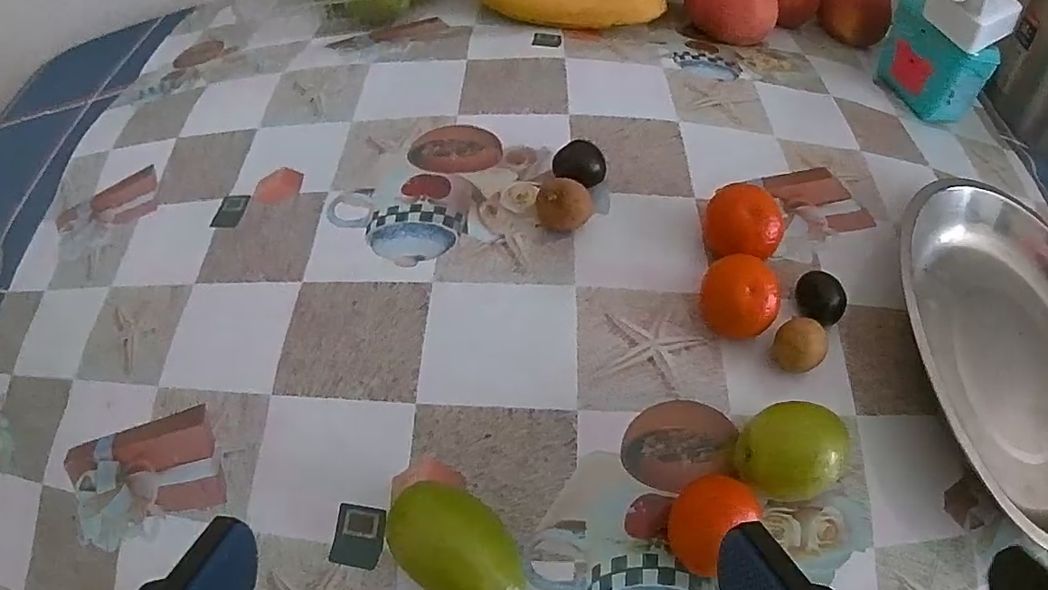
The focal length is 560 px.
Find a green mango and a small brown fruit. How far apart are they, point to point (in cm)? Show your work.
Green mango: pixel (455, 548), depth: about 17.3 cm
Small brown fruit: pixel (565, 204), depth: about 25.1 cm
Gap across the image: about 14.2 cm
Depth gap = 25.1 - 17.3 = 7.8 cm
Total distance = sqrt(gap across the image^2 + depth gap^2) = sqrt(14.2^2 + 7.8^2) = 16.2 cm
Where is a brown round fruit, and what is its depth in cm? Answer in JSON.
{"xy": [801, 344], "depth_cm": 21.1}
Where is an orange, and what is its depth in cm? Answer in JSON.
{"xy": [741, 217], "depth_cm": 23.1}
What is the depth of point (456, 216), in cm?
27.9
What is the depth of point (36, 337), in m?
0.267
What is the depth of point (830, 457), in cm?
17.8
